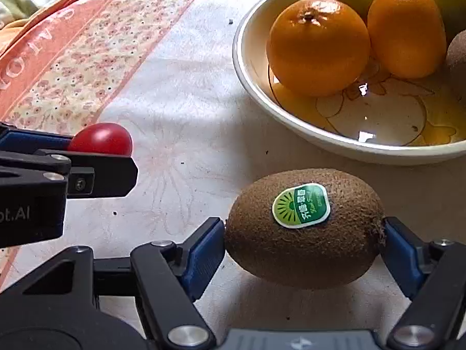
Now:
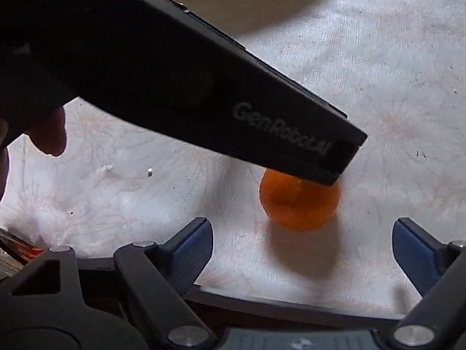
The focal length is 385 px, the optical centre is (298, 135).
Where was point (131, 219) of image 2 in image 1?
out of view
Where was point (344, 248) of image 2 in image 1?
out of view
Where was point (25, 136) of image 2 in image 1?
out of view
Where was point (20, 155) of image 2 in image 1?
out of view
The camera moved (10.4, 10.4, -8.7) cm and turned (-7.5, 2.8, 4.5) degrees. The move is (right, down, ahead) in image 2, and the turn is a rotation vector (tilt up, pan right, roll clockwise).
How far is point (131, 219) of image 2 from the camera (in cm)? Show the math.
In image 1: out of view, so can't triangulate
Depth by eye ≈ 19.1 cm
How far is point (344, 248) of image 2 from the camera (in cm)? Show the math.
In image 1: out of view, so can't triangulate
Depth by eye ≈ 17.5 cm
